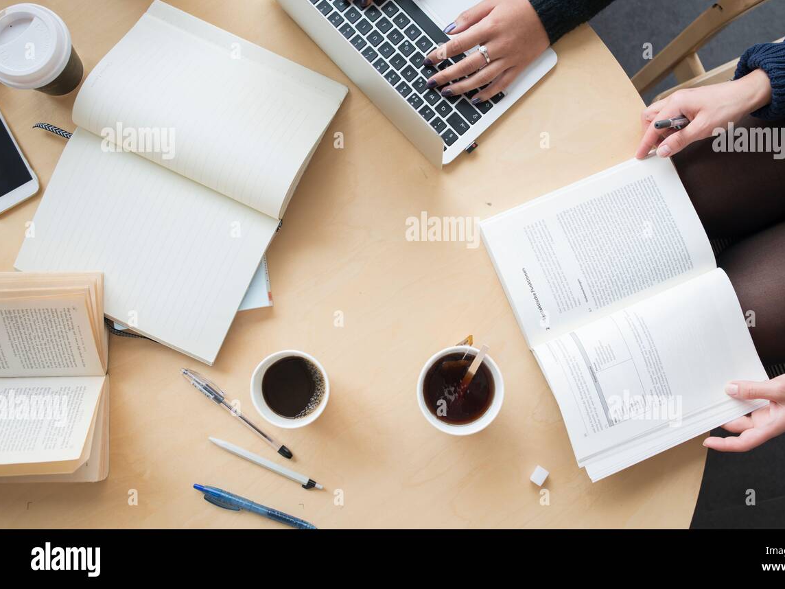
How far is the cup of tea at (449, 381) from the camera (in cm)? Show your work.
Edges: (460, 344), (460, 436)
True size across the line of sight ≈ 12.8 cm
Apparent size = 436 − 344 = 92 px
Focal length ≈ 610 px
Distance = focal length × true size / apparent size = 610 × 12.8 / 92 = 84.9 cm
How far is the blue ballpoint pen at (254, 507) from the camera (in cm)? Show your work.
Edges: (194, 484), (314, 529)
True size across the line of sight ≈ 17.8 cm
Apparent size = √((314 − 194)² + (529 − 484)²) = 128 px
Distance = focal length × true size / apparent size = 610 × 17.8 / 128 = 84.8 cm
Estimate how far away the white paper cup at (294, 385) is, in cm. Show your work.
Edges: (250, 389), (329, 389)
True size across the line of sight ≈ 10.4 cm
Apparent size = 329 − 250 = 79 px
Distance = focal length × true size / apparent size = 610 × 10.4 / 79 = 80.3 cm
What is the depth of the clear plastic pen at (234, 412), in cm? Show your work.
Edges: (182, 368), (293, 457)
True size across the line of sight ≈ 20.1 cm
Apparent size = √((293 − 182)² + (457 − 368)²) = 142 px
Distance = focal length × true size / apparent size = 610 × 20.1 / 142 = 86.3 cm
